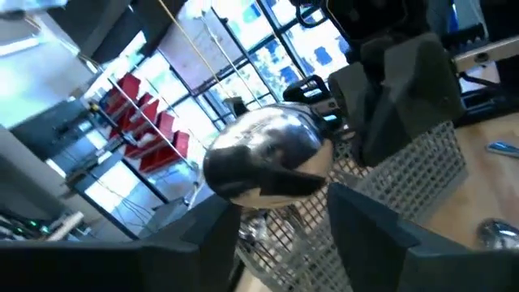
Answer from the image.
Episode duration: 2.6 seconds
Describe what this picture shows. A tilted view from a robot's gripper shows a shiny metal object up close, with a grey perforated basket on a wooden surface and a bright room with large windows behind it.
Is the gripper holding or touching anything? It appears to be holding a shiny, rounded silver object between its dark fingers.
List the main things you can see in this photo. Shiny silver object, dark gripper fingers, grey perforated basket, black equipment, red items, windows
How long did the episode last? 2.6 seconds
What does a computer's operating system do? It manages the computer's hardware and lets other programs run on it.
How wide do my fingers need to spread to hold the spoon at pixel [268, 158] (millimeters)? 47
